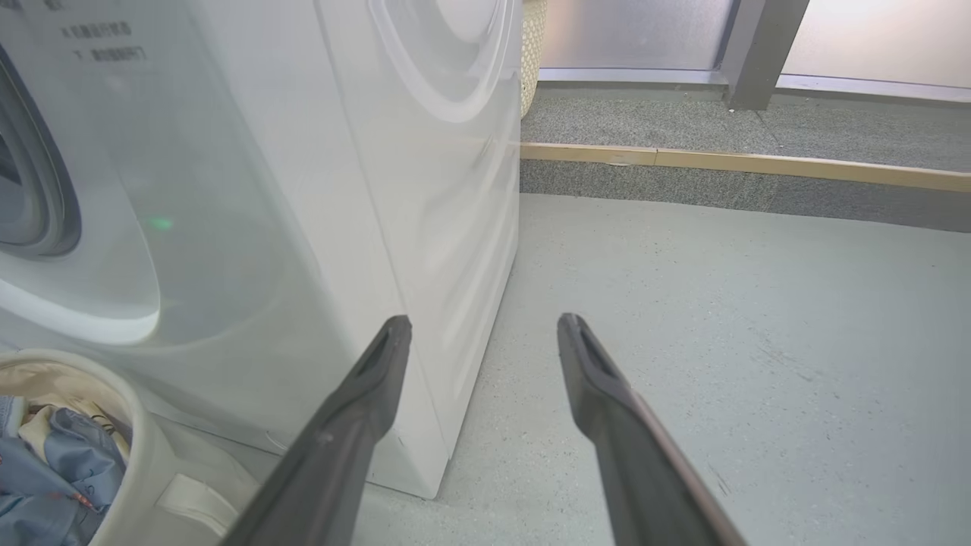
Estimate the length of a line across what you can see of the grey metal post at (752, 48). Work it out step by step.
Physical size ≈ 12.8 cm
Endpoints: (727, 42), (786, 58)
Size in the image = sqrt((786 - 727)^2 + (58 - 42)^2) = 61 px
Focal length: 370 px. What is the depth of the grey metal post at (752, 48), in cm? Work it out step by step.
Depth = focal length * physical size / size in the image = 370 * 12.8 / 61 = 77.6 cm
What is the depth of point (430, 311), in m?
0.29
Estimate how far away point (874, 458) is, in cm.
39.8
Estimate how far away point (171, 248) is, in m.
0.16
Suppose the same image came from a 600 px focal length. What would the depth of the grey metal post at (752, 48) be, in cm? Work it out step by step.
Depth = focal length * physical size / size in the image = 600 * 12.8 / 61 = 125.9 cm
